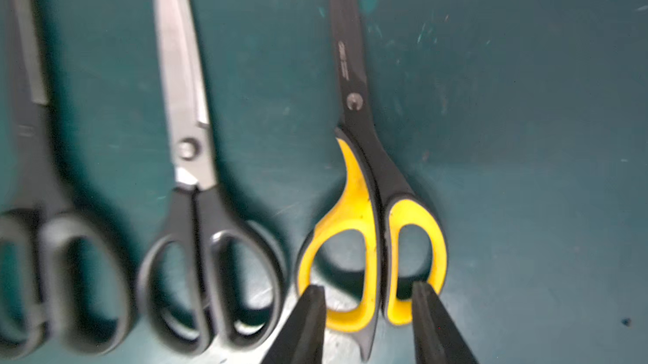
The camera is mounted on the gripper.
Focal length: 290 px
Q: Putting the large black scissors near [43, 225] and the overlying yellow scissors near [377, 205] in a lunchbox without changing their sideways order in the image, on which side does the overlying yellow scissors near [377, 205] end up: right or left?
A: right
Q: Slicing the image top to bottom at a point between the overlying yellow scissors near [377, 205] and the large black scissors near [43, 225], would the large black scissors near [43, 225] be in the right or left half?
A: left
